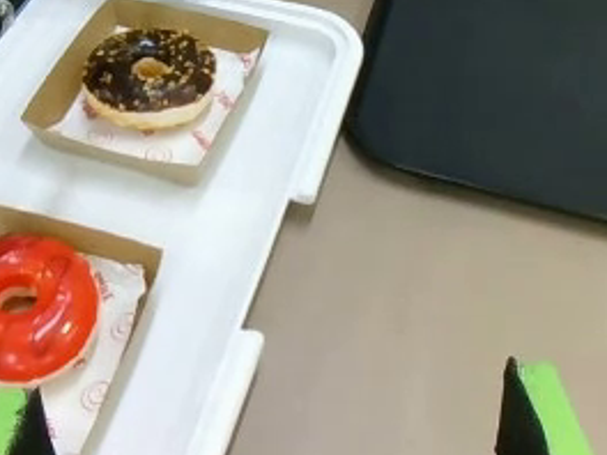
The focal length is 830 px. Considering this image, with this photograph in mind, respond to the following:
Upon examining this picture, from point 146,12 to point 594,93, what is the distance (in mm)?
355

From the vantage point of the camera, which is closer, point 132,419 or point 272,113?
point 132,419

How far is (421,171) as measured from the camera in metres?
0.556

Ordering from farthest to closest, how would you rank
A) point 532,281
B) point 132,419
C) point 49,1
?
point 49,1 > point 532,281 > point 132,419

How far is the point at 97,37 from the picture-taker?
59.3cm

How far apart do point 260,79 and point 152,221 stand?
0.148m

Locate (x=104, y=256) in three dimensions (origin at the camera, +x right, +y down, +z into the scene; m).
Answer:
(-0.117, 0.018, 0.486)

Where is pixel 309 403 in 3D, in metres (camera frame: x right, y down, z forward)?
(0.004, 0.098, 0.459)

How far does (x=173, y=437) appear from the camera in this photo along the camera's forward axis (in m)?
0.437

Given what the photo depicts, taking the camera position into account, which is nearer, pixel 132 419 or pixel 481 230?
pixel 132 419

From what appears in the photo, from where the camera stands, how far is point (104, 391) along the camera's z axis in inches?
17.36

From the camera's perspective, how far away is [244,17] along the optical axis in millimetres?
623

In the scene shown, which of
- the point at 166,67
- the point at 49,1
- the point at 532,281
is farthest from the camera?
the point at 49,1

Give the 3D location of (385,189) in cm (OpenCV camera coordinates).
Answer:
(5.4, -2.5, 55.3)

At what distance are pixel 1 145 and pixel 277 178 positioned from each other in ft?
0.632

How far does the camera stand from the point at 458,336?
0.490 m

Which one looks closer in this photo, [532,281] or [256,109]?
[532,281]

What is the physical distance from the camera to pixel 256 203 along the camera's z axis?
0.535 metres

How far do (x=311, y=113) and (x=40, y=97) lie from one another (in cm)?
18.9

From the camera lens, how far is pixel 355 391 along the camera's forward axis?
466 mm

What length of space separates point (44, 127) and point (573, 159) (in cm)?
37.4

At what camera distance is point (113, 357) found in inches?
17.82

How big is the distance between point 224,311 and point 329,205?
10.7 centimetres
